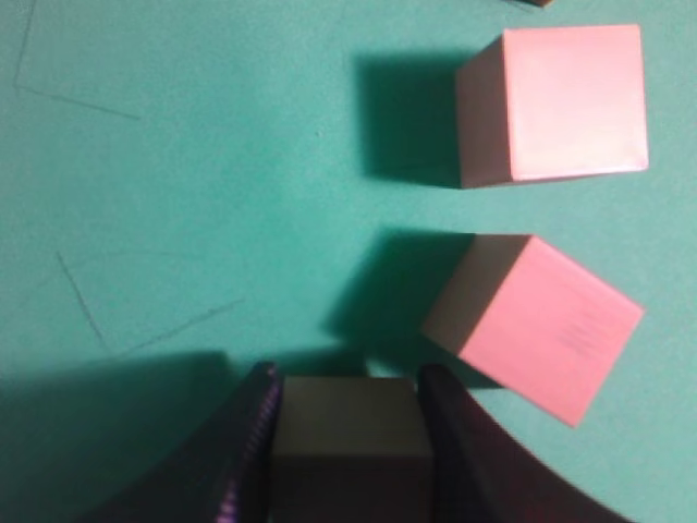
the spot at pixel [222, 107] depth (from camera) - 12.9 centimetres
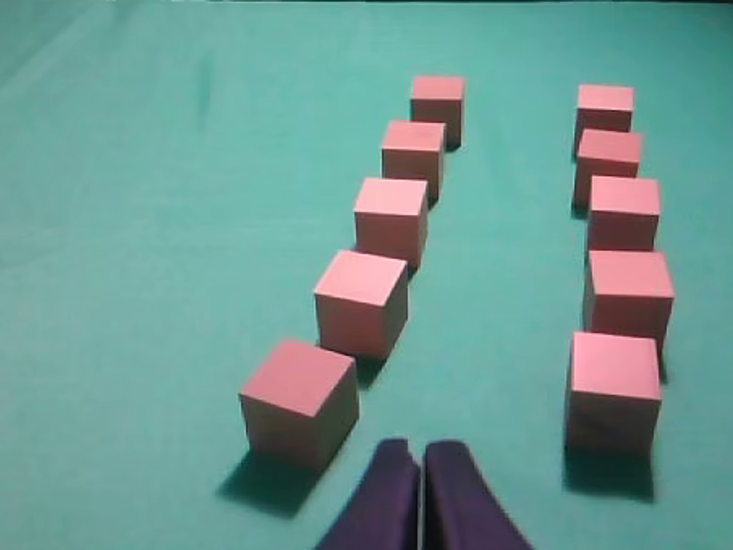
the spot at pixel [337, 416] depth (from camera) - 28.0 centimetres
